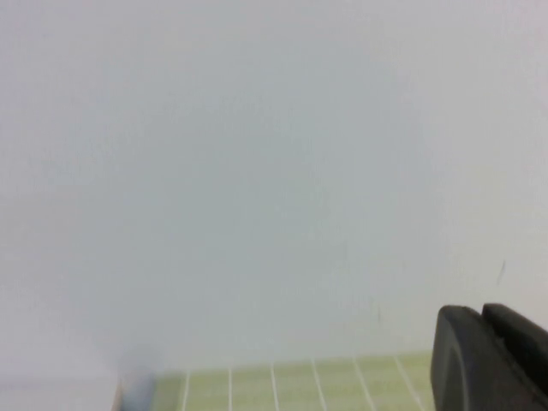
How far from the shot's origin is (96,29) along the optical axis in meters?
0.483

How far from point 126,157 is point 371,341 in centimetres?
35.0

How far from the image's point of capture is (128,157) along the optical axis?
0.527 meters

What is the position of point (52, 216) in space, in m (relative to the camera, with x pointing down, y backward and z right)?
(0.003, -0.537, -0.225)

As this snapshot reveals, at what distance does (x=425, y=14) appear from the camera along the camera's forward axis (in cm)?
51.1

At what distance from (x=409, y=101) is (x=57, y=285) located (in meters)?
0.419

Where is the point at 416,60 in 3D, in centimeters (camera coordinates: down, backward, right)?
(-15.4, -52.4, 14.7)

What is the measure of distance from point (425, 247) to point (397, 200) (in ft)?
0.219

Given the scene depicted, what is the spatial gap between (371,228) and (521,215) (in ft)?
0.568

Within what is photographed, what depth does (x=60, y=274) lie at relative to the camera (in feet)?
1.823

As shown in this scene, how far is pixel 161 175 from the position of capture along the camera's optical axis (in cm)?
53.5

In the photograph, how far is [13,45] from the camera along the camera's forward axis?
47.9 cm

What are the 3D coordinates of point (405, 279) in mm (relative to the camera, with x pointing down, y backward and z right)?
(77, -599, 156)

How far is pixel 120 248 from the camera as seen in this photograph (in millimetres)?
554

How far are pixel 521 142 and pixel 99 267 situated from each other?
1.558 feet

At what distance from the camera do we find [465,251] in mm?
596

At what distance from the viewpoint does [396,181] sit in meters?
0.564

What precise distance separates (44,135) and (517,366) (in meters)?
0.512
